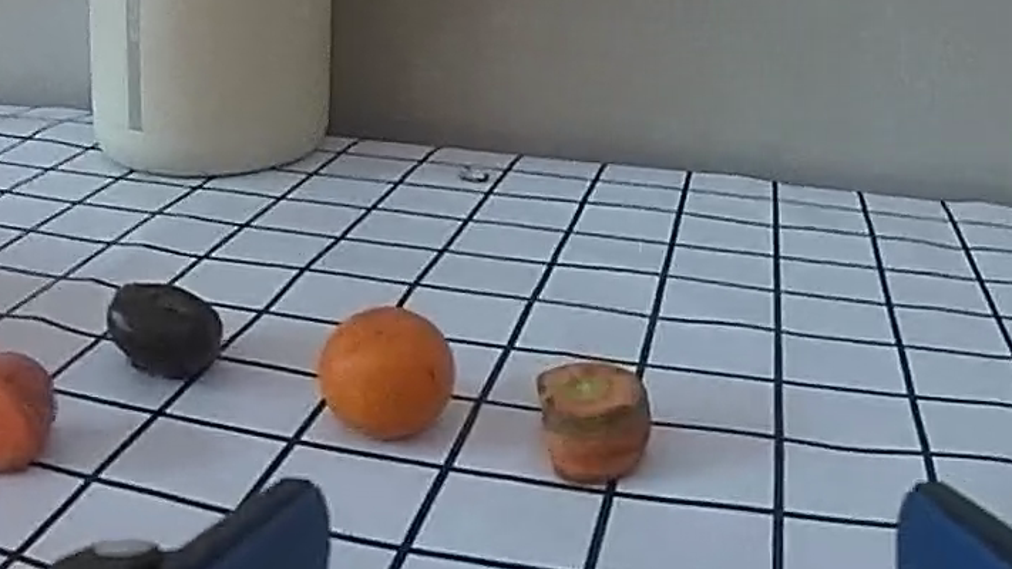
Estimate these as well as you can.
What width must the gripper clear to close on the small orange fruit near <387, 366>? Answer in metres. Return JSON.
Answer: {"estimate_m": 0.040}
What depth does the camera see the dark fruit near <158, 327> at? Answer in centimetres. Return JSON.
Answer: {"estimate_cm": 31.5}
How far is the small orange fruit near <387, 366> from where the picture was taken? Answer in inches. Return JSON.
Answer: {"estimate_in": 11.6}
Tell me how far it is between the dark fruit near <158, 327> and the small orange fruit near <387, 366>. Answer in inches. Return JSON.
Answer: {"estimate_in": 3.3}
